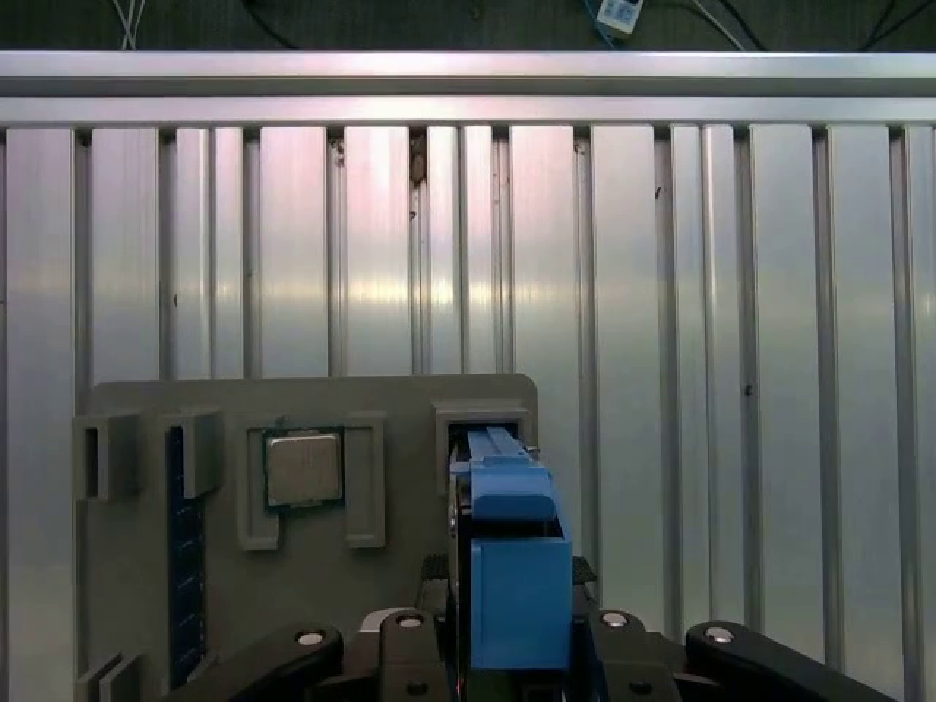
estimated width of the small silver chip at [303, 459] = 3 centimetres
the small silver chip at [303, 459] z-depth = 26 centimetres
